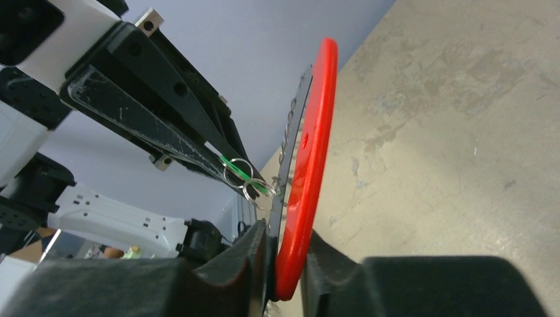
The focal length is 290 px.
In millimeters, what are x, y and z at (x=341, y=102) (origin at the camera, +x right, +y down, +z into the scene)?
(117, -123, 597)

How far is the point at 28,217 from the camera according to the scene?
0.39 m

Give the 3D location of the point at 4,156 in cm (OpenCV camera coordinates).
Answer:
(-32.9, -0.6, 33.2)

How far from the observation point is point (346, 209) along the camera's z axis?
430mm

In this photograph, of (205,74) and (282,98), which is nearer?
(205,74)

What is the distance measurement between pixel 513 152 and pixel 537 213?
6.5 cm

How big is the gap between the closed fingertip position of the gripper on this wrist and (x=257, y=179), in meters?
0.05

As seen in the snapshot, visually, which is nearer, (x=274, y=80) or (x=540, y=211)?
(x=540, y=211)

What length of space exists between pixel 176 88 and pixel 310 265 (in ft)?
0.48

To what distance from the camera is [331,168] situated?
20.13 inches

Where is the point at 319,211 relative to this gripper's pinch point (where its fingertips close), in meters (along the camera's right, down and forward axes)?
(0.061, 0.047, 0.337)

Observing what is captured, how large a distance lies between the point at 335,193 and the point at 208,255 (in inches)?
9.70

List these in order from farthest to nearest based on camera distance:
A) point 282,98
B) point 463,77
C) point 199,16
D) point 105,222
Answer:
point 282,98 → point 199,16 → point 105,222 → point 463,77

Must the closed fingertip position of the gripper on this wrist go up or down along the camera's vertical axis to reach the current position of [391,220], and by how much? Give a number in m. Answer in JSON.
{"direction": "down", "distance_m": 0.036}

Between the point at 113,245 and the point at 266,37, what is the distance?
0.51 m

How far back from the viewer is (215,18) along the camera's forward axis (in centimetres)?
61.0

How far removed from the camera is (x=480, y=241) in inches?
10.30

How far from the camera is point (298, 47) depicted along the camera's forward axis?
663 mm

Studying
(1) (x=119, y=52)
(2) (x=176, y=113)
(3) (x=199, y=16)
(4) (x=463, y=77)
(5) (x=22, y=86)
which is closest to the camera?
(1) (x=119, y=52)

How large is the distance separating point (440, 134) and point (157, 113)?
1.063 ft

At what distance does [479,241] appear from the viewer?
0.861 feet

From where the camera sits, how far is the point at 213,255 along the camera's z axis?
1.684ft

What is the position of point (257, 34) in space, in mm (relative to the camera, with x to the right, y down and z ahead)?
(-60, -284, 637)

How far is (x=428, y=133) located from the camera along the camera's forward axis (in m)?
0.37

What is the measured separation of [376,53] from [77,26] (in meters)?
0.53

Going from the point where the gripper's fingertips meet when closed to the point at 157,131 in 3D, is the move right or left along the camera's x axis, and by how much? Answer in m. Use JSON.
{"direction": "left", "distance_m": 0.077}

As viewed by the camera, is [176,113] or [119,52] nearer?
[119,52]
